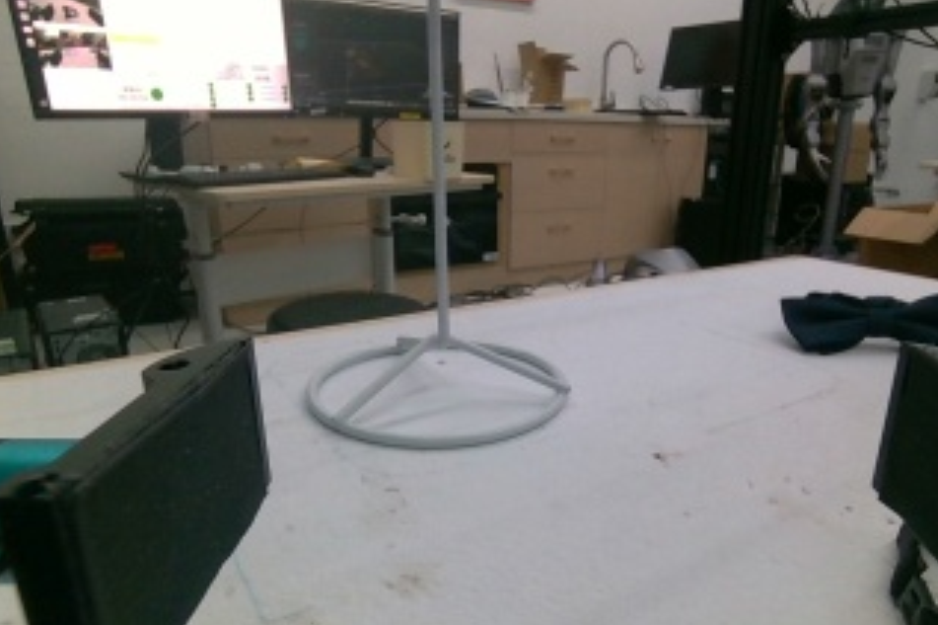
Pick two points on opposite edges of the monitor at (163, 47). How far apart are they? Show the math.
Actual size ~ 57.0 cm
Edges: (19, 47), (282, 47)
Apparent size = 282 - 19 = 263 px
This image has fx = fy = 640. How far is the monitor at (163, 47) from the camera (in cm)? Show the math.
Depth = focal length * actual size / apparent size = 640 * 57.0 / 263 = 138.7 cm
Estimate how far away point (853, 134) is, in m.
3.46
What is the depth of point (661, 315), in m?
0.49
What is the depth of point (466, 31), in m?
2.97
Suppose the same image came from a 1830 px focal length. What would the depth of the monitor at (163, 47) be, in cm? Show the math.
Depth = focal length * actual size / apparent size = 1830 * 57.0 / 263 = 396.6 cm
